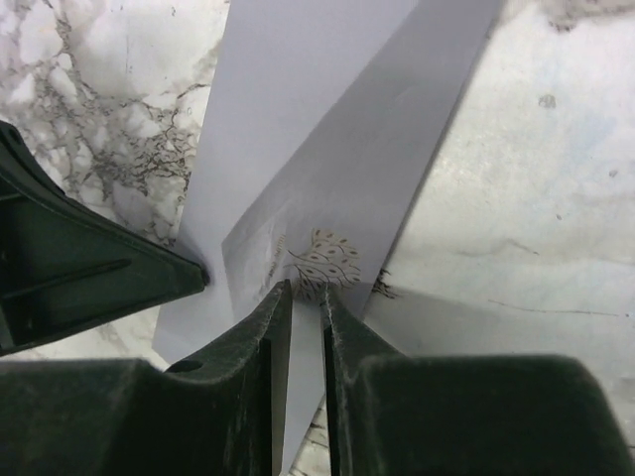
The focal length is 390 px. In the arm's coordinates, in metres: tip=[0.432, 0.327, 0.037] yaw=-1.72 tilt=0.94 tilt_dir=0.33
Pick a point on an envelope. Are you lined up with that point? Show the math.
Envelope: at (333, 98)
Going straight down, the gripper lands at: (329, 284)
Offset right in the picture ≈ 0.005 m
Offset up in the picture ≈ 0.075 m
Picture right, in the arm's axes = (cos(yaw), sin(yaw)) = (cos(-1.72), sin(-1.72)) = (-0.149, -0.989)
Picture up, in the arm's axes = (-sin(yaw), cos(yaw)) = (0.989, -0.149)
Move = offset right * picture right + offset up * picture up = 0.005 * (-0.149, -0.989) + 0.075 * (0.989, -0.149) = (0.073, -0.016) m
New position = tip + move = (0.432, 0.327) + (0.073, -0.016) = (0.505, 0.311) m
Length of the move = sqrt(0.073^2 + (-0.016)^2) = 0.075 m
Lined up (within 0.02 m)? 0.075 >= 0.02, so no
